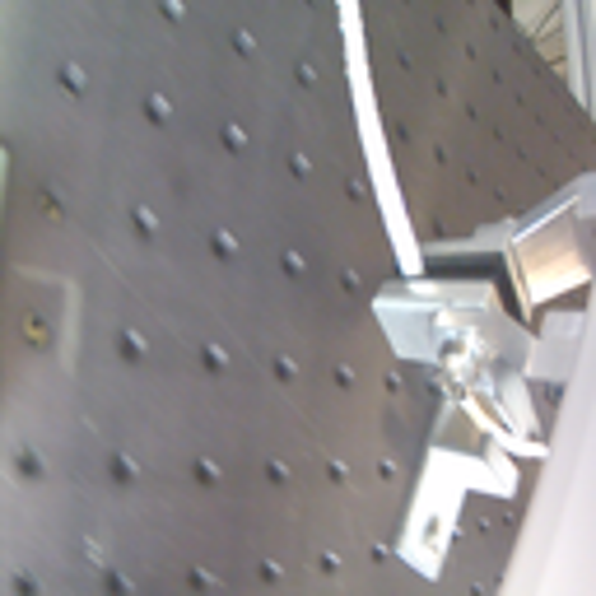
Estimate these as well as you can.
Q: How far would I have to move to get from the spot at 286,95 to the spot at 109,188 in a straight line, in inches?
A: They're about 2.5 inches apart.
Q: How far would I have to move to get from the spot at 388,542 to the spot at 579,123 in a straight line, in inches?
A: They're about 10.8 inches apart.
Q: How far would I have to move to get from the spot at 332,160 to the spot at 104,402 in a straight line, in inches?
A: They're about 3.8 inches apart.
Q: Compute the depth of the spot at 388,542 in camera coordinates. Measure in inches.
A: The camera is 7.0 inches from the spot at 388,542.
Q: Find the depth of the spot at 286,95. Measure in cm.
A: Close to 15.6 centimetres.
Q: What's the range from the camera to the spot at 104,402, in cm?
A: Close to 11.9 centimetres.
